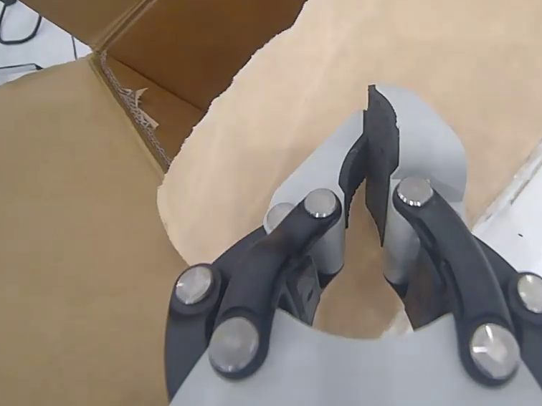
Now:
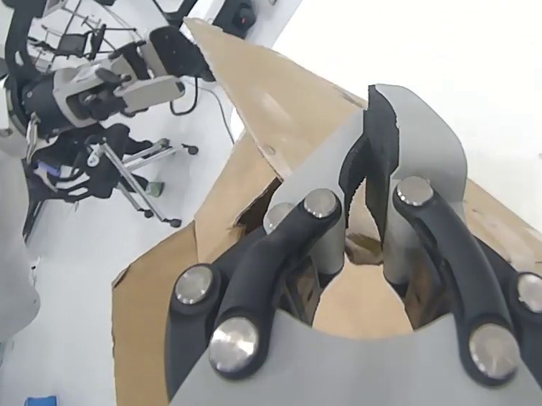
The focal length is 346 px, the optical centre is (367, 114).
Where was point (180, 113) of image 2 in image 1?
[10, 42]
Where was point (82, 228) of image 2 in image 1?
out of view
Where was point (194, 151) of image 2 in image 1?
hidden
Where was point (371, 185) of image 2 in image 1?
on the gripper
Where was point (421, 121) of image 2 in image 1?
moved
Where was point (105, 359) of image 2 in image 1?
out of view
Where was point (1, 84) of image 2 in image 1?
out of view
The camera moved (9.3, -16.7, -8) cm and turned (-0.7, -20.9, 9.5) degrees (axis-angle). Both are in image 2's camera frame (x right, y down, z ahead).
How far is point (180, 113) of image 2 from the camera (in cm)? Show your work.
Same point in image 1: (10, 42)
Lens distortion: too large to triangulate
Depth by eye ~ 265.7 cm
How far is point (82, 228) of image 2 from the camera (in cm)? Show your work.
Same point in image 1: out of view, so can't triangulate
Depth by eye ~ 337.2 cm
